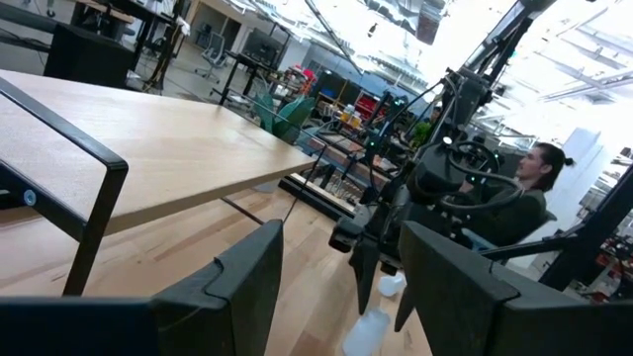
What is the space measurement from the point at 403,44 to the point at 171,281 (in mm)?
4463

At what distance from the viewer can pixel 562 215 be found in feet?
11.76

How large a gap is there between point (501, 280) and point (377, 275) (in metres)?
0.55

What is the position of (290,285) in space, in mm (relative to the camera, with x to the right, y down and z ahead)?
(-39, 143, 439)

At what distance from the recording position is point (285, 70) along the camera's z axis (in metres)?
4.52

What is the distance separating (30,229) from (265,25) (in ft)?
15.58

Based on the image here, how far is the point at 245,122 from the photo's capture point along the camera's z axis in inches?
20.35

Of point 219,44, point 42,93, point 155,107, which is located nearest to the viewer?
point 42,93

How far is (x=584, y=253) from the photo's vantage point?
2.035ft

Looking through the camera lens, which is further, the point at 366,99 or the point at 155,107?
the point at 366,99

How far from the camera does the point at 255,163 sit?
0.34 meters

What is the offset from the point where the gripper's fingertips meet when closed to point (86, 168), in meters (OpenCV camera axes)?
(-0.142, -0.026, 0.071)

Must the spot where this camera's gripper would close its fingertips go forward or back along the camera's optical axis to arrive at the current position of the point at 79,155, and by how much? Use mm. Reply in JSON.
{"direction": "forward", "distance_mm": 79}

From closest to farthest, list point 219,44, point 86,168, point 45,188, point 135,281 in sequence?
1. point 45,188
2. point 86,168
3. point 135,281
4. point 219,44

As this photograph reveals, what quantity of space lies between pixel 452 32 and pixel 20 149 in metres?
4.57

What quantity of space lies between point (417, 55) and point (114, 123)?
446.2 cm

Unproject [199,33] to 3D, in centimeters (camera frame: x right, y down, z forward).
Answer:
(-172.7, -214.0, 461.3)

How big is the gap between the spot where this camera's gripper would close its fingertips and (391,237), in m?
0.30

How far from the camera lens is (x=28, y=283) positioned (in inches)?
10.27

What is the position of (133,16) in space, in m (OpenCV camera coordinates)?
(-2.050, -1.818, 3.505)

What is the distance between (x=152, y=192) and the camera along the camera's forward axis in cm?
19.4

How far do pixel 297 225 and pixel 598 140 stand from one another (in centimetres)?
426.5

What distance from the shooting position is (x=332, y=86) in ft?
14.30

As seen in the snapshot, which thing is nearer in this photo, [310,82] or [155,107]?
[155,107]

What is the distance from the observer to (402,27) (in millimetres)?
4098

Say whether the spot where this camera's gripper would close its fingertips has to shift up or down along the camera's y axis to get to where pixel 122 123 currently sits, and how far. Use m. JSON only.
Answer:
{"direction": "up", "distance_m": 0.067}

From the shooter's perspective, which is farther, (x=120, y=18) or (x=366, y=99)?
(x=366, y=99)
